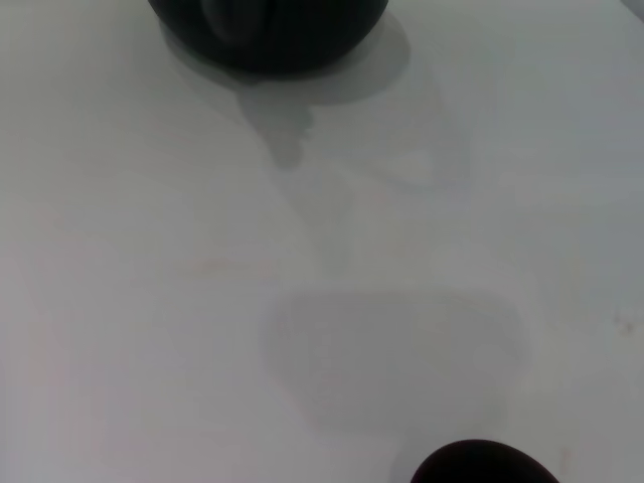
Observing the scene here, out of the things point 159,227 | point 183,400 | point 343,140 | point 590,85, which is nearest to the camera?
point 183,400

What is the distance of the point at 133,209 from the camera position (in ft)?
0.814

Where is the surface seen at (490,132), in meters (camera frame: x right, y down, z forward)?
(0.083, -0.057, 0.315)

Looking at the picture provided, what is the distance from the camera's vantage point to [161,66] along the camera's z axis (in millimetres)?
306

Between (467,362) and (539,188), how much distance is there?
0.355ft

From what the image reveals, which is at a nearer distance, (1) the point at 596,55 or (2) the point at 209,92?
(2) the point at 209,92

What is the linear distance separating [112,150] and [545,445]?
8.22 inches

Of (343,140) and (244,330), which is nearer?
(244,330)

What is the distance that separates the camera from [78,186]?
9.89 inches

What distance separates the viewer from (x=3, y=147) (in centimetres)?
25.8

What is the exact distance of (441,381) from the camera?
8.72 inches

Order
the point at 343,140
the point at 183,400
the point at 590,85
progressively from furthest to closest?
the point at 590,85
the point at 343,140
the point at 183,400

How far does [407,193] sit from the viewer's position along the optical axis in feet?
0.913

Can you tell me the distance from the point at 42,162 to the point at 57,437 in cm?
12.0

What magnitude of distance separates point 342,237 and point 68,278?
107 mm

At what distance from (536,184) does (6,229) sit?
0.761 feet

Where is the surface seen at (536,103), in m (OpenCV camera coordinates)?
(0.114, -0.077, 0.336)

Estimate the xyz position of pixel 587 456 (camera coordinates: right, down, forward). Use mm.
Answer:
(89, 74, 213)

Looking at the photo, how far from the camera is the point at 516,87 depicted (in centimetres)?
34.3

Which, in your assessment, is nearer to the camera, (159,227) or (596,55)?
(159,227)

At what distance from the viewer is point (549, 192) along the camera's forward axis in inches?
11.54

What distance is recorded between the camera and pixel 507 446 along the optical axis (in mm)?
202

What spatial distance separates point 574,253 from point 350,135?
0.380ft
